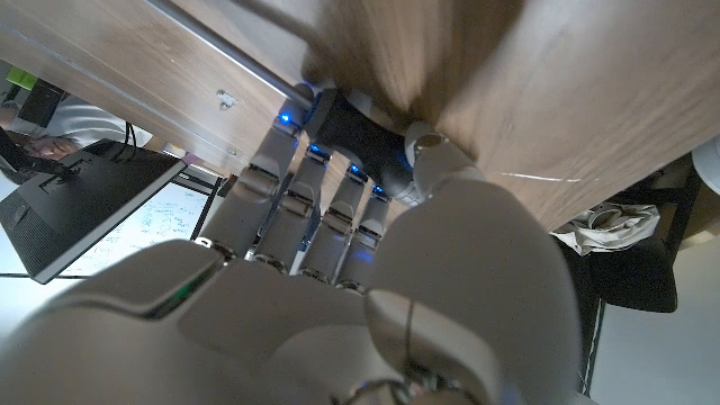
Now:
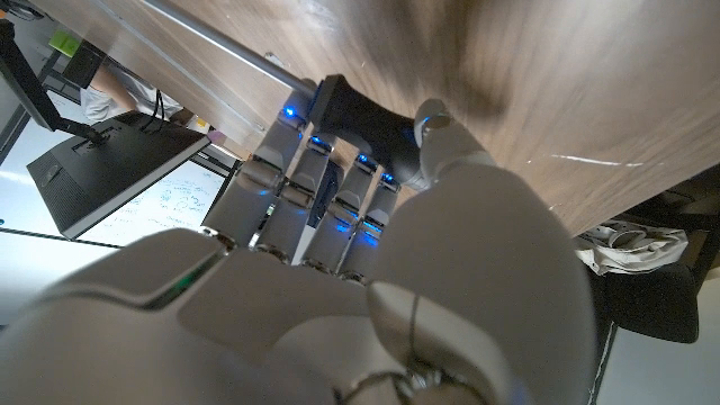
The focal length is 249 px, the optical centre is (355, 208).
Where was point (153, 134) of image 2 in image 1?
[127, 162]
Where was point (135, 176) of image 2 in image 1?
[109, 209]
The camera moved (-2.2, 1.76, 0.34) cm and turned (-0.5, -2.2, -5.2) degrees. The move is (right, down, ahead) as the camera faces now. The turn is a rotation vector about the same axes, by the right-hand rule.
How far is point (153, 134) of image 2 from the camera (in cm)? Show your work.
Match in image 1: (127, 162)
Lens distortion: small
Without the rotation = (127, 162) rotated by (0.5, 2.2, 5.2) degrees = (149, 142)
Shift in y = 142 - 134 = 8 px, too small to triangulate
Depth: about 72.4 cm
